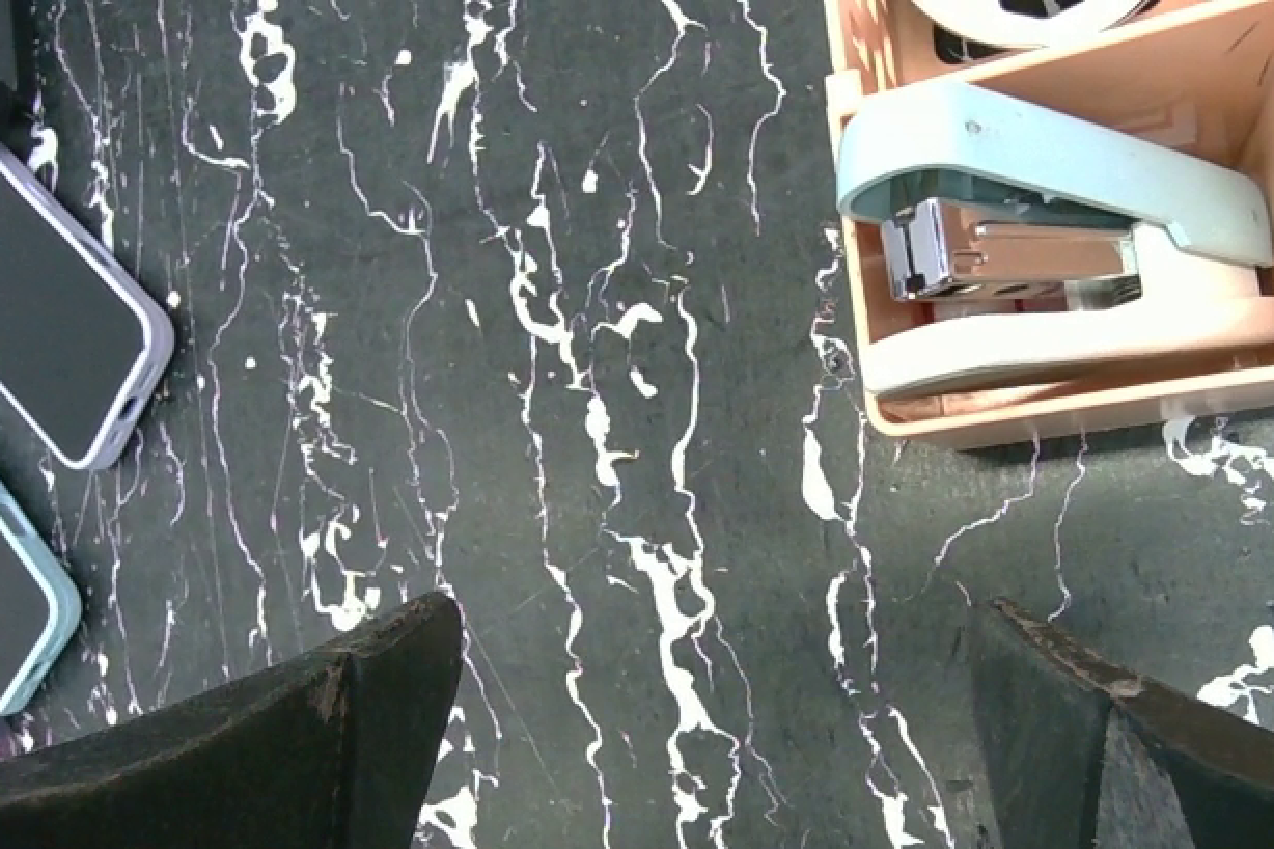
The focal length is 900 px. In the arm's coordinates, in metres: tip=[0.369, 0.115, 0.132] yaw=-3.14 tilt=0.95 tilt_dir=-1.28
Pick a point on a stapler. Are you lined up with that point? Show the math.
Stapler: at (1048, 216)
Spot straight below the gripper: (875, 574)
Error right in the image: about 0.053 m
Error up in the image: about 0.071 m
Image right, in the arm's axes = (cos(yaw), sin(yaw)) = (cos(-3.14), sin(-3.14)) = (-1.000, -0.002)
Image up, in the arm's axes = (-sin(yaw), cos(yaw)) = (0.002, -1.000)
Move = error right * image right + error up * image up = 0.053 * (-1.000, -0.002) + 0.071 * (0.002, -1.000) = (-0.053, -0.071) m
Target = tip + move = (0.369, 0.115) + (-0.053, -0.071) = (0.316, 0.044) m
Length of the move = sqrt((-0.053)^2 + (-0.071)^2) = 0.089 m
Lined up (within 0.02 m)? 0.089 >= 0.02, so no
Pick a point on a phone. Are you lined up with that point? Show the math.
Phone: at (17, 279)
Spot straight below the gripper: (875, 574)
Error right in the image: about -0.353 m
Error up in the image: about 0.117 m
Image right, in the arm's axes = (cos(yaw), sin(yaw)) = (cos(-3.14), sin(-3.14)) = (-1.000, -0.002)
Image up, in the arm's axes = (-sin(yaw), cos(yaw)) = (0.002, -1.000)
Move = error right * image right + error up * image up = -0.353 * (-1.000, -0.002) + 0.117 * (0.002, -1.000) = (0.353, -0.116) m
Target = tip + move = (0.369, 0.115) + (0.353, -0.116) = (0.722, -0.001) m
Length of the move = sqrt(0.353^2 + (-0.116)^2) = 0.372 m
Lined up (within 0.02 m)? 0.372 >= 0.02, so no
